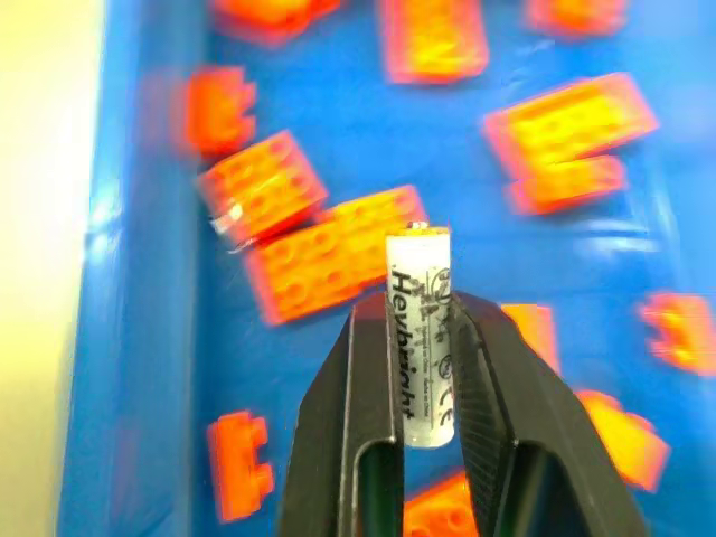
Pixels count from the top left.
What's the distance to point column 292, row 20 from the camera position, in inches?
6.9 inches
Has point column 706, row 376 got more than 10 inches of space between it and the camera? (yes/no)
no
What depth does the camera see point column 341, row 91 at, in inches?
6.8 inches
From point column 292, row 20, how far is the small silver-grey cylindrical battery at pixel column 420, row 337, in inches?
5.8 inches
Work out how far point column 286, row 368 is from the camera's viewpoint. In inches, please.
5.6 inches
how much further is point column 511, row 285 than the small silver-grey cylindrical battery at pixel column 420, row 337 from the cam
In inches, please.
2.7 inches
How far is point column 555, row 267 from me, looking through this camera, in inches?
6.3 inches
